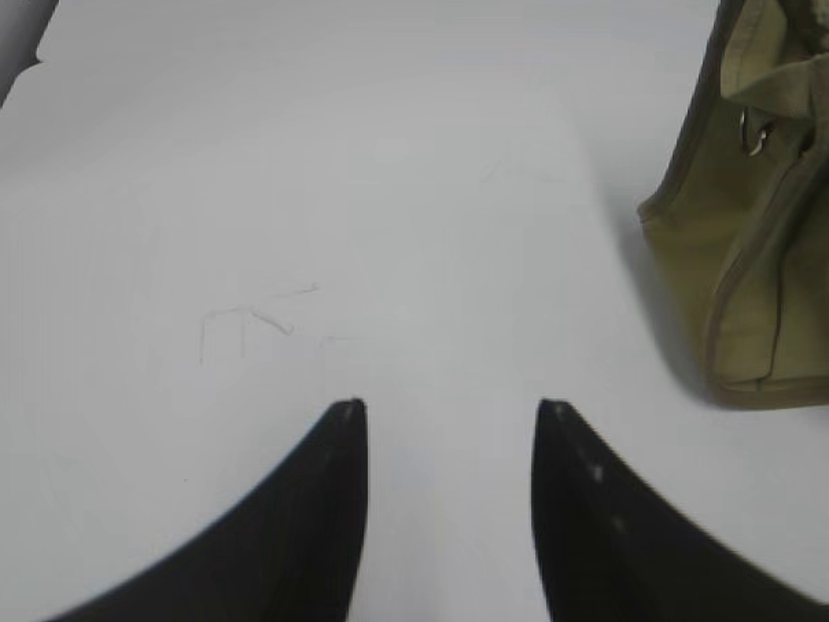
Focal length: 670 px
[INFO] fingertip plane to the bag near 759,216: 170 millimeters
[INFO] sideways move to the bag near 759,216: 129 millimeters right
